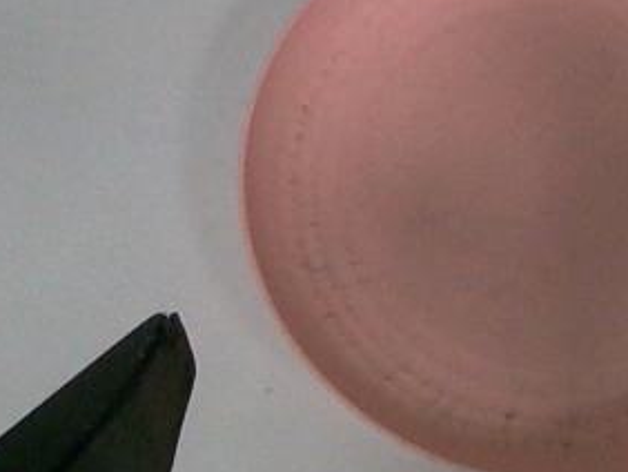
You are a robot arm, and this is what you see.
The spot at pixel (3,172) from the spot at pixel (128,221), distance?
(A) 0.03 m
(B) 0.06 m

(B)

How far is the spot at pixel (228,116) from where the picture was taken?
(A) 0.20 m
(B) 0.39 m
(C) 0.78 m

(B)

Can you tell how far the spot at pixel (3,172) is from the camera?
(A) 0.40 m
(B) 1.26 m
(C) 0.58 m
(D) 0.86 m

(A)

